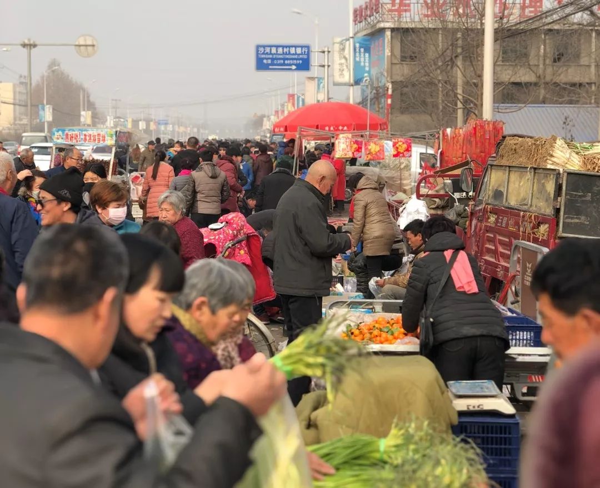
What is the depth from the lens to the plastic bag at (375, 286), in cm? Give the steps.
Edges: (376, 277), (376, 297)
Real size across the view ≈ 23.1 cm
Size in the image = 297 - 277 = 20 px
Focal length ≈ 910 px
Distance = focal length · real size / size in the image = 910 · 23.1 / 20 = 1051.0 cm
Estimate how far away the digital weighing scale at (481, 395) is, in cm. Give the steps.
Edges: (447, 383), (515, 413)
Real size across the view ≈ 43.2 cm
Size in the image = √((515 - 447)² + (413 - 383)²) = 74 px
Distance = focal length · real size / size in the image = 910 · 43.2 / 74 = 531.2 cm
